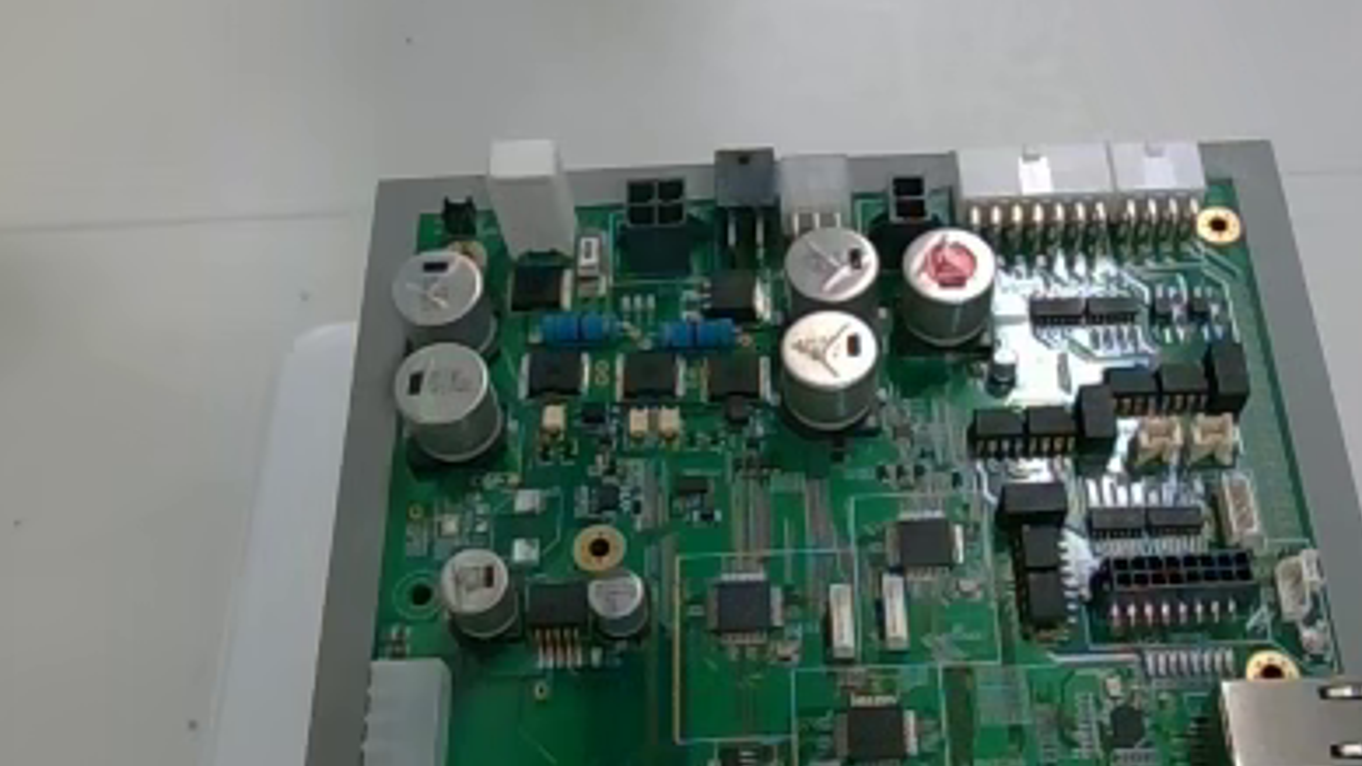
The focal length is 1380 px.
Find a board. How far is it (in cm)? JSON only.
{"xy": [800, 634], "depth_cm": 24.5}
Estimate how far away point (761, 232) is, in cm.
27.5
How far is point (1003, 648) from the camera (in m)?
0.243
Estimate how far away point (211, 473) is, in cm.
43.3
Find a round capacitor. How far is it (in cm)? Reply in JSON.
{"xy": [947, 285], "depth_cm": 25.7}
